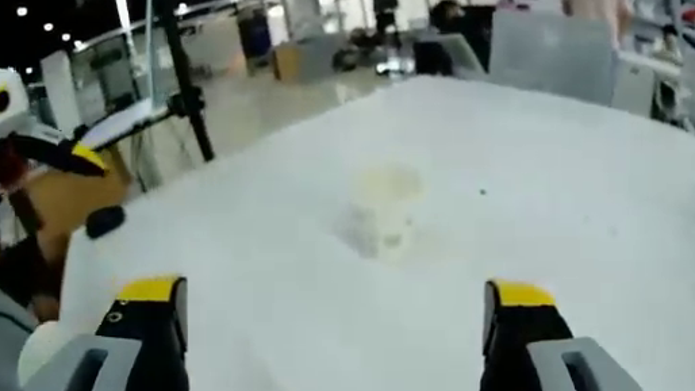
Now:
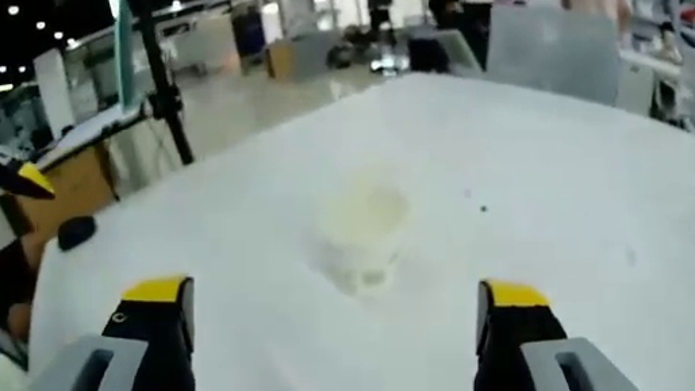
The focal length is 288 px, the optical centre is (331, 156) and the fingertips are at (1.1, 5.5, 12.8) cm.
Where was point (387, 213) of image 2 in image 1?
[399, 202]
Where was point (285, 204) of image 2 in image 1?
[310, 192]
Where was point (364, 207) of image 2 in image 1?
[377, 198]
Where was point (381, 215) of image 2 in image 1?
[394, 205]
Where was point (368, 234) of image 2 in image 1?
[381, 221]
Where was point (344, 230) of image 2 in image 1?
[358, 217]
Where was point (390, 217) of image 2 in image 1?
[402, 206]
